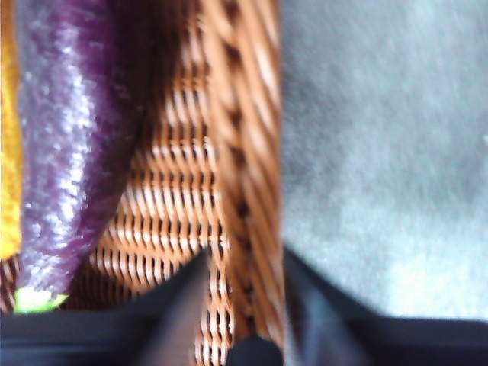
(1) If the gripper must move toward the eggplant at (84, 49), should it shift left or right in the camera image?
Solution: left
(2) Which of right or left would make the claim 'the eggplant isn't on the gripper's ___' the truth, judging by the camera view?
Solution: right
